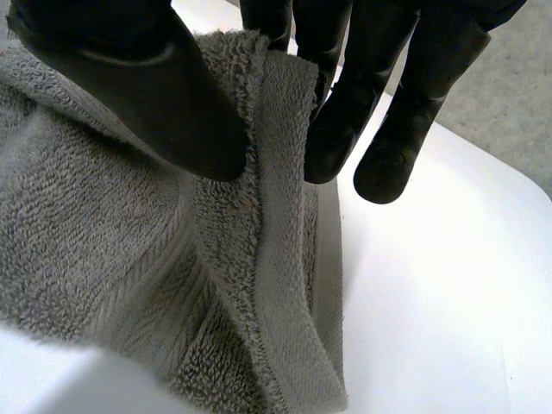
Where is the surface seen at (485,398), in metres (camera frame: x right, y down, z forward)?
(0.114, 0.105, 0.182)

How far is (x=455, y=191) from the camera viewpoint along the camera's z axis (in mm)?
368

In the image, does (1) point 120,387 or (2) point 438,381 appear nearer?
(1) point 120,387

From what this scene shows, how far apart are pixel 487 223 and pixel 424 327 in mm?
198

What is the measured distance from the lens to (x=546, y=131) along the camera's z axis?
504 mm

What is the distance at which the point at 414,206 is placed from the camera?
0.987 feet

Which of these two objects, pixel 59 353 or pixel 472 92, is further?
pixel 472 92

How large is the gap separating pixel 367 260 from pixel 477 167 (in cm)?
33.9

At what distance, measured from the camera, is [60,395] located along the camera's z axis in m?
0.112

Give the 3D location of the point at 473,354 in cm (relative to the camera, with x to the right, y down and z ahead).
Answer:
(11.9, 8.9, 20.0)

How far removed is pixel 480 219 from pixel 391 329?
0.710 ft

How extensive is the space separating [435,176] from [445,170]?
38 millimetres

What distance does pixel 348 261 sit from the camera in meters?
0.213

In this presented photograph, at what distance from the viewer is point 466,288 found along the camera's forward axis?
0.797 ft

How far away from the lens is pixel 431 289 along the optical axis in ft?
0.740

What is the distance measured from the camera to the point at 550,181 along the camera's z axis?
0.531 metres

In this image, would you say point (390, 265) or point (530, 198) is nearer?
point (390, 265)

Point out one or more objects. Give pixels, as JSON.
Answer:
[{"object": "towel", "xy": [130, 258]}]
